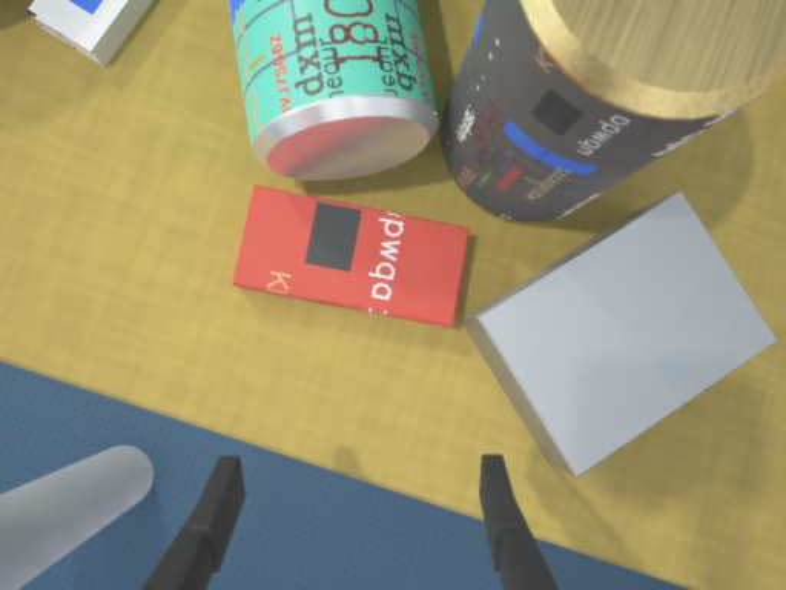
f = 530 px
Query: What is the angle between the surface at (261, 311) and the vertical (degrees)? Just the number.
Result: 90
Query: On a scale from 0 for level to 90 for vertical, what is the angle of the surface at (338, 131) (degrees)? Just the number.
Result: 90
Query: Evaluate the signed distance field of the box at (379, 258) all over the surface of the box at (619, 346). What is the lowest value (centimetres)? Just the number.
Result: 0.4
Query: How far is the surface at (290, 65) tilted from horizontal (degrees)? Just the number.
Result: 26
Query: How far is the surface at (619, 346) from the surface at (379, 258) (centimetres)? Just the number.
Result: 9.4
